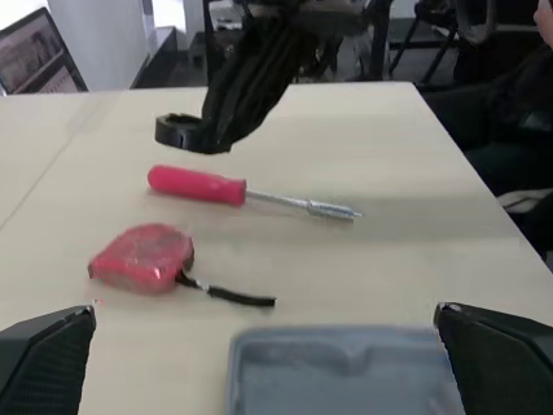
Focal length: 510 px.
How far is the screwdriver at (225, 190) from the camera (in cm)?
42.3
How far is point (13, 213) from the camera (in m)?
0.438
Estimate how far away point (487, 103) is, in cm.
104.6
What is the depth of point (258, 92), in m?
0.264
